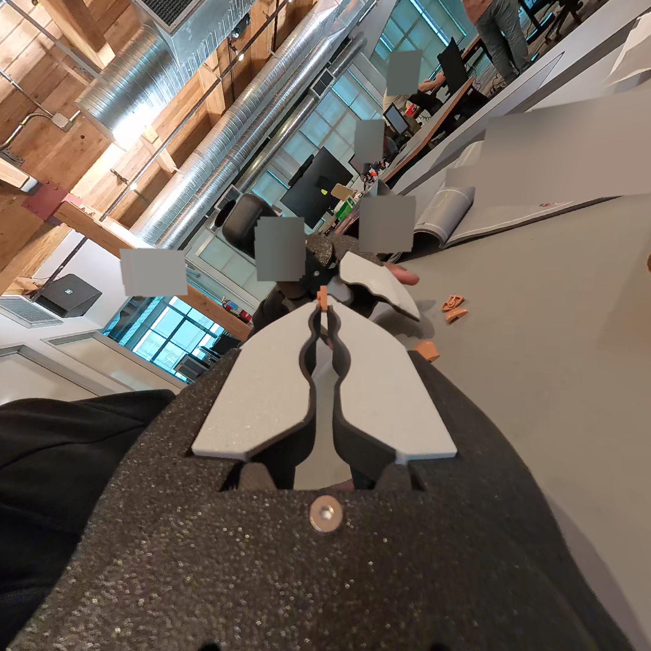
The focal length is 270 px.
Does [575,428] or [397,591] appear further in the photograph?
[575,428]

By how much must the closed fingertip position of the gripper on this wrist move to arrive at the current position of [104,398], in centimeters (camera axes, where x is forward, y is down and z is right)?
(20.1, 10.2, -27.9)

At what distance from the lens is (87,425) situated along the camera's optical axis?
0.961 feet

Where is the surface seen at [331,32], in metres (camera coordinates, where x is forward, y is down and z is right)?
(4.852, -5.201, 0.099)

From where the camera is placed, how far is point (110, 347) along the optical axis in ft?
12.362

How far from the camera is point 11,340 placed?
2.533 m

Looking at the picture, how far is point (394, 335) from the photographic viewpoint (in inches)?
11.22

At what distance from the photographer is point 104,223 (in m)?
3.656

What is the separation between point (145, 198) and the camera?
4.628 m

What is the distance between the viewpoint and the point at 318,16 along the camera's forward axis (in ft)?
14.481

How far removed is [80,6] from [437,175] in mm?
3001

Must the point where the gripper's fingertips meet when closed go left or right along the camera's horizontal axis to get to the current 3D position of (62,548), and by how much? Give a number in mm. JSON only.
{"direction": "left", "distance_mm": 198}

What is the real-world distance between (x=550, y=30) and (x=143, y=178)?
5874mm

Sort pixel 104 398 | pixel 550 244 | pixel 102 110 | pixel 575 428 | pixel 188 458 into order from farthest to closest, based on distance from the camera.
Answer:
pixel 102 110 → pixel 104 398 → pixel 550 244 → pixel 575 428 → pixel 188 458

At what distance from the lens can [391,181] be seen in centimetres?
274.7

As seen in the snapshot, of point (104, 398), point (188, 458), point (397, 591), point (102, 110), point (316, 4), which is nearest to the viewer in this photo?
point (397, 591)

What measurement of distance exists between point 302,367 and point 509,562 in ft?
0.206

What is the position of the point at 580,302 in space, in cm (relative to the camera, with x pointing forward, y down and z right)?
(14.5, -1.2, 13.5)

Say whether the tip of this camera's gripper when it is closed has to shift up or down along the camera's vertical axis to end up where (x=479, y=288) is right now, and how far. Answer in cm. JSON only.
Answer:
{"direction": "up", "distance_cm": 2.0}

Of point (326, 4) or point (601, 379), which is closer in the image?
point (601, 379)

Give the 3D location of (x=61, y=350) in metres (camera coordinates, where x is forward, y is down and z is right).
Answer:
(2.865, 0.265, -2.773)

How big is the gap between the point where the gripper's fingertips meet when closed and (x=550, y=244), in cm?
16.7

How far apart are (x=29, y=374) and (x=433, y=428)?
3609 mm

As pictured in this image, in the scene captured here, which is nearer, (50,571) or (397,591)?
(397,591)

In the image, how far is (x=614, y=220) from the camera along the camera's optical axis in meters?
0.159

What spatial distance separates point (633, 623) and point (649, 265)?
4.75 inches

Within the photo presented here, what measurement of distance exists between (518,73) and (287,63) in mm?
3441
